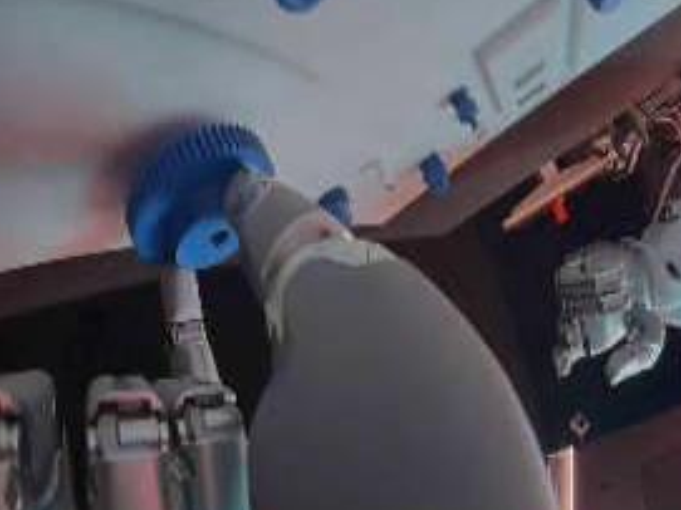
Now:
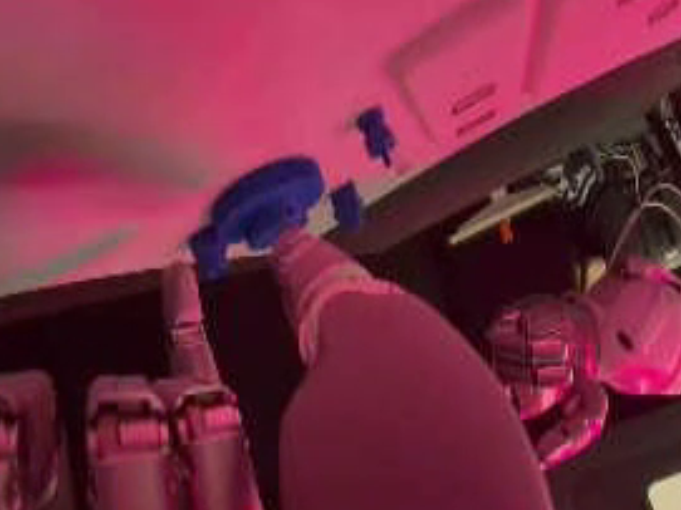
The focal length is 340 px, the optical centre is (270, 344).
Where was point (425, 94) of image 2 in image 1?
[499, 73]
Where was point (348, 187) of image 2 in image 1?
[433, 156]
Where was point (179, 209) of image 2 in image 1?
[323, 169]
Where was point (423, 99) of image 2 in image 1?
[497, 77]
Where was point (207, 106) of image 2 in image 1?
[368, 83]
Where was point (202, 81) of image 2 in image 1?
[372, 65]
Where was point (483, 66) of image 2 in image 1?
[537, 49]
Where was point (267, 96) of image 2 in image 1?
[402, 78]
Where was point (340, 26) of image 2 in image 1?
[451, 30]
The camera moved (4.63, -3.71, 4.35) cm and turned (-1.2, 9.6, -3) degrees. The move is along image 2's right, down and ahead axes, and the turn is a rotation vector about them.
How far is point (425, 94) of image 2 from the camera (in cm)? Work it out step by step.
In image 1: (499, 73)
Lens distortion: too large to triangulate
Depth ~ 11.8 cm
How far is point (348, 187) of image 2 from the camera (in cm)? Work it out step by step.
In image 1: (433, 156)
Lens distortion: too large to triangulate
Depth ~ 21.5 cm
